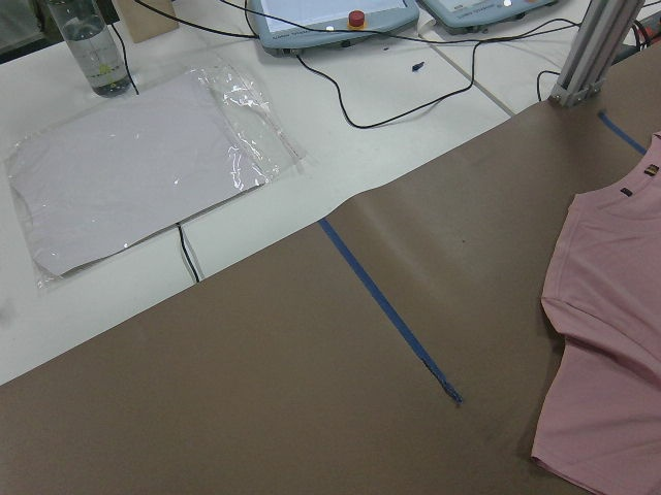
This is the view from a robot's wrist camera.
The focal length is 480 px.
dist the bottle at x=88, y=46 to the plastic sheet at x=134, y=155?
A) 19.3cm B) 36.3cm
A
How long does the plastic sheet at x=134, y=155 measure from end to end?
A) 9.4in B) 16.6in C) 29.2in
B
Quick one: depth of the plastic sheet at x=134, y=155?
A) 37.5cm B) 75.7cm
B
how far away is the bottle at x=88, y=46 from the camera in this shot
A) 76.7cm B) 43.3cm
A
